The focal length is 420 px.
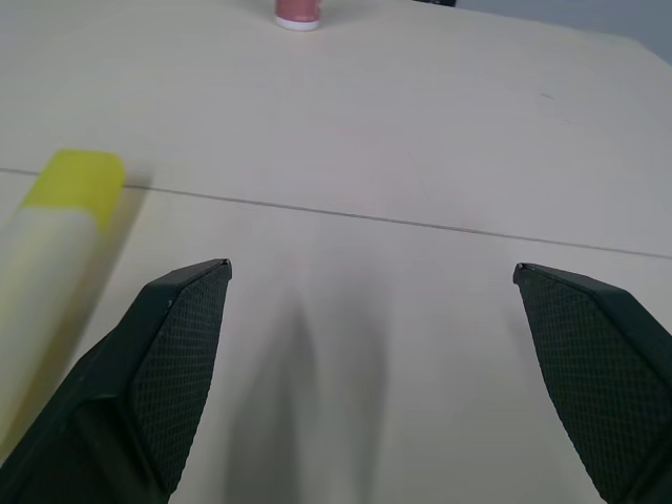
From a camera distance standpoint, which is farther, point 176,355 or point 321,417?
point 321,417

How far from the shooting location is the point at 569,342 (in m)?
0.08

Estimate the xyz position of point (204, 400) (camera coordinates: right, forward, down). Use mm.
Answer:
(-26, 83, 30)

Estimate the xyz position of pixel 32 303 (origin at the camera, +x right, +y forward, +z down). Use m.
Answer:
(-0.094, 0.129, 0.016)

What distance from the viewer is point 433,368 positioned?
0.14 meters

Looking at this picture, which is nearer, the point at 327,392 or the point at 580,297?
the point at 580,297

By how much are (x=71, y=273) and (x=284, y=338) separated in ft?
0.25

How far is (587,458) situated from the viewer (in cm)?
7.1

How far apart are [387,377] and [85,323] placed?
4.00 inches

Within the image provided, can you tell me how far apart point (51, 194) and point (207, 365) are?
0.11m

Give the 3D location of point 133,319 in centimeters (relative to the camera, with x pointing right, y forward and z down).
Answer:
(-3.1, 6.5, 1.1)

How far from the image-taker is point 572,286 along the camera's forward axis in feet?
0.26

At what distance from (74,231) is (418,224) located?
5.69 inches

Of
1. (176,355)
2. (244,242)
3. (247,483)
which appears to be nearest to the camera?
(176,355)

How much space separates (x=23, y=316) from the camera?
0.412 feet

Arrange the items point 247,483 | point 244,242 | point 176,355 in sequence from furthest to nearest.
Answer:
point 244,242
point 247,483
point 176,355

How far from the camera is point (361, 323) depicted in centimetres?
15.1

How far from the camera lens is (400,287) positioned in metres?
0.17

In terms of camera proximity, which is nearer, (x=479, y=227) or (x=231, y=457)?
(x=231, y=457)

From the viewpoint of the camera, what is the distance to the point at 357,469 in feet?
0.38

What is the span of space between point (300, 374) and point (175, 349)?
0.07 m

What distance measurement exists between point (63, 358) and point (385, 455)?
101mm

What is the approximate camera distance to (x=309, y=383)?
0.13m
